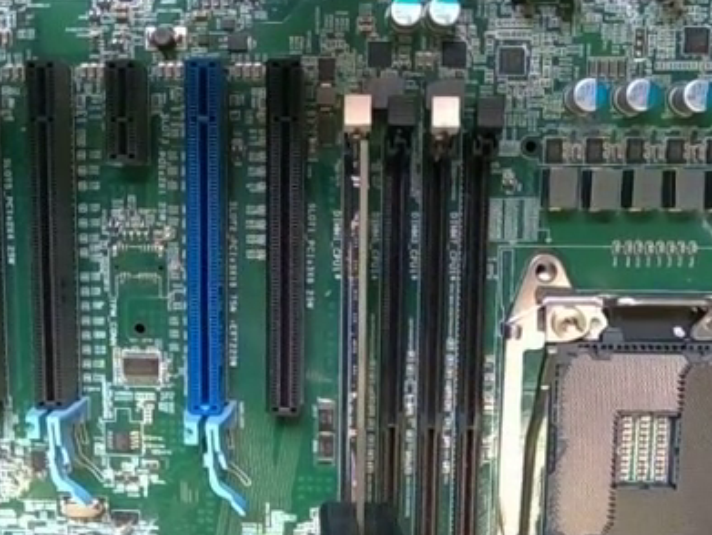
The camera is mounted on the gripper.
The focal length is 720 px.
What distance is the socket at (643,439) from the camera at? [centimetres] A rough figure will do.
around 20 cm
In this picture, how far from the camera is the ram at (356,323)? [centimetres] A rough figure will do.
around 19 cm
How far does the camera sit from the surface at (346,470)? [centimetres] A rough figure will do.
around 20 cm
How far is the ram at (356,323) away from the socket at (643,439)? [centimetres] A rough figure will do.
around 8 cm
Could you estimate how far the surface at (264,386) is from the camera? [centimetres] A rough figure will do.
around 19 cm
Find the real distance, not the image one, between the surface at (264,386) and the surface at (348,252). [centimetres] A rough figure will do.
around 4 cm
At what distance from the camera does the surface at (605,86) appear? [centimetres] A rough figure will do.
around 19 cm
